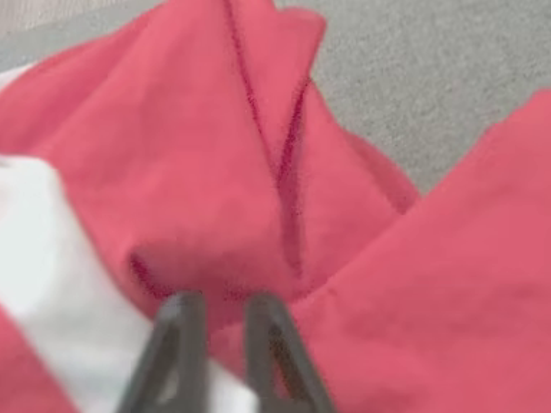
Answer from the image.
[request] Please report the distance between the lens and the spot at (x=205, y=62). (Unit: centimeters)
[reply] 12.6
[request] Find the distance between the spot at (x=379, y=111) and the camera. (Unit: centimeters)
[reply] 22.5
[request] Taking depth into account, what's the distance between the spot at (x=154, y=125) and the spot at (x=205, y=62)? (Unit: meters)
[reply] 0.015
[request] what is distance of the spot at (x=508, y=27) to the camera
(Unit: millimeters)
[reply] 238
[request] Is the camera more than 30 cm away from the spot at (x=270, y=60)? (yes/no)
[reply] no
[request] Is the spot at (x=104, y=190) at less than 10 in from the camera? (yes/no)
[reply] yes
